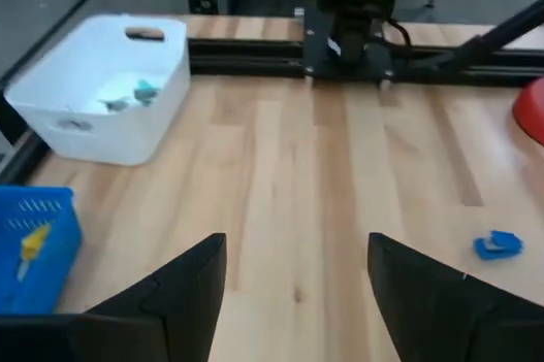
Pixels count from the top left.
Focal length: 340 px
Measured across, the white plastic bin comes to 21.7 cm.
